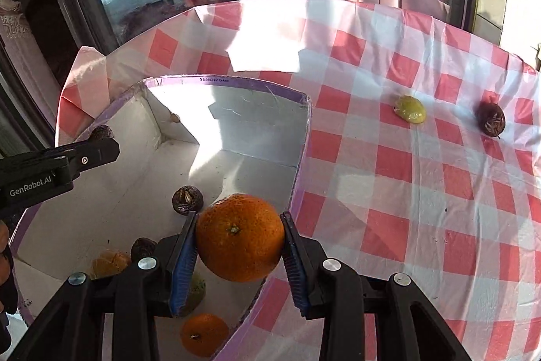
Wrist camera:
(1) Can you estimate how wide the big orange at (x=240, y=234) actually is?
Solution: approximately 1.5in
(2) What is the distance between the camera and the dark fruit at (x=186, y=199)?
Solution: approximately 11.0in
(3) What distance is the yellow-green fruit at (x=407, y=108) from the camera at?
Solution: approximately 12.5in
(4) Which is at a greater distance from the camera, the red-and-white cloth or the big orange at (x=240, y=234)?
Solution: the red-and-white cloth
